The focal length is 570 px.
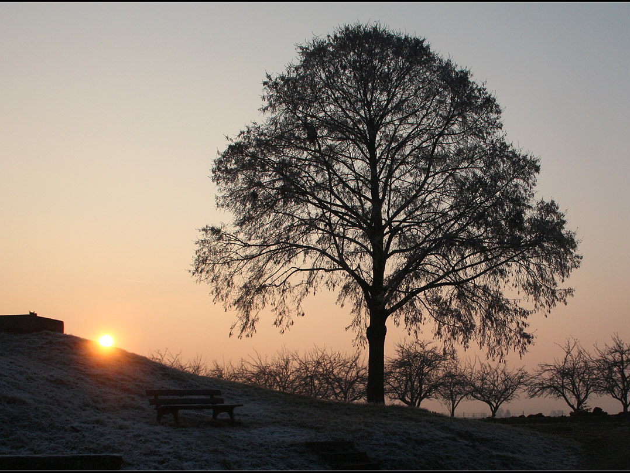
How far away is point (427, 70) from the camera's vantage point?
1914cm

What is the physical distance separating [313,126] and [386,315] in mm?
6576

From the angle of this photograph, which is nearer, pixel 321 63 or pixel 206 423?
pixel 206 423

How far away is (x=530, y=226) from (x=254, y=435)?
33.7ft

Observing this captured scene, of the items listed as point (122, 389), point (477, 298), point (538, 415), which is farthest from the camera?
point (538, 415)

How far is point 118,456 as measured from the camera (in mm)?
9499

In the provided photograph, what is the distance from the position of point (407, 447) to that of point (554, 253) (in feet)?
27.7

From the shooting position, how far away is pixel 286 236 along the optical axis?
59.9 feet

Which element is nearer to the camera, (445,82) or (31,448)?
(31,448)

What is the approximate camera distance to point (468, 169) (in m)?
18.5

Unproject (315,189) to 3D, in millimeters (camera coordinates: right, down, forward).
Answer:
(29, -1494, 18219)

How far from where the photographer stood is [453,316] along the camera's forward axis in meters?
17.4

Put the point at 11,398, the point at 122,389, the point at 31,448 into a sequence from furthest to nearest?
the point at 122,389 > the point at 11,398 > the point at 31,448

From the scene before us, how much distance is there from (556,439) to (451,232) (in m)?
6.34

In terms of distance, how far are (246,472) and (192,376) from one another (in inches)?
349

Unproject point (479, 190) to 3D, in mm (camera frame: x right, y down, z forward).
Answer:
(4898, -1364, 17077)

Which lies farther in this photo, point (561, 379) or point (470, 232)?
point (561, 379)

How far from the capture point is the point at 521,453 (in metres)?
13.4

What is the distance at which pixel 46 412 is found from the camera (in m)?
11.5

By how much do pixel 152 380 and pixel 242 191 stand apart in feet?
20.7

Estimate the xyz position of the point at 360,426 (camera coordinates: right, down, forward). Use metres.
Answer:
(1.05, 4.40, 13.29)

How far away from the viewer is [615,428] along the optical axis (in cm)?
1692

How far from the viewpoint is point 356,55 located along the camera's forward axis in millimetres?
19066
